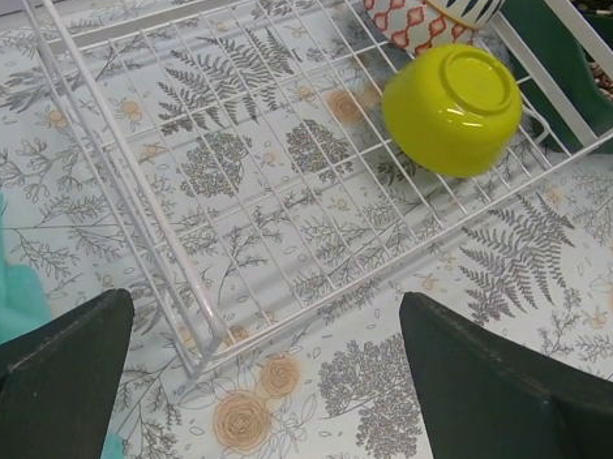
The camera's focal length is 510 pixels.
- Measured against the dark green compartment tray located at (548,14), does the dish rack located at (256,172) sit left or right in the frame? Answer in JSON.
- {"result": "left"}
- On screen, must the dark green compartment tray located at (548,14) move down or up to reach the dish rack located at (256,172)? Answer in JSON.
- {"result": "down"}
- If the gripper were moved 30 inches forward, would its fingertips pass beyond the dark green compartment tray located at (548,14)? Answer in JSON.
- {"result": true}
